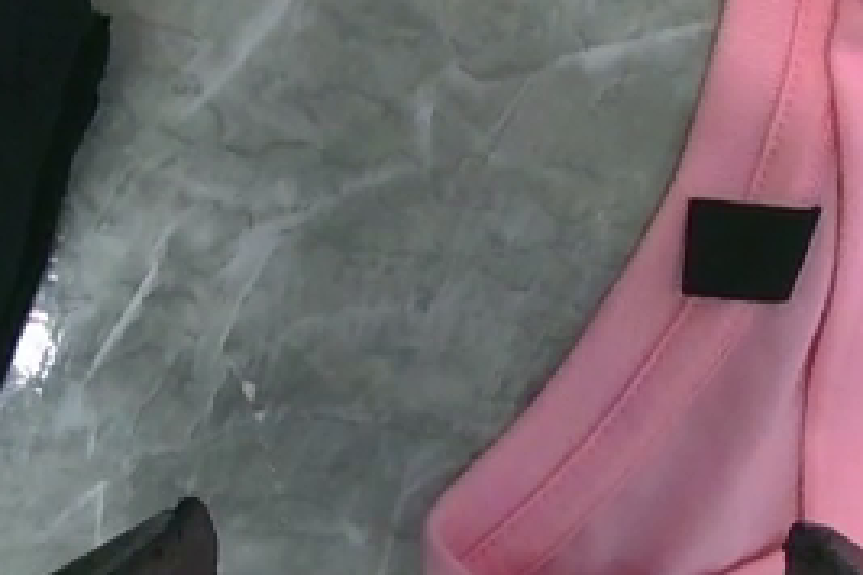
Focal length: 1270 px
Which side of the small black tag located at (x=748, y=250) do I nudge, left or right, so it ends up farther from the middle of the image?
left
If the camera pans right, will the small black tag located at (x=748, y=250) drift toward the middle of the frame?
yes
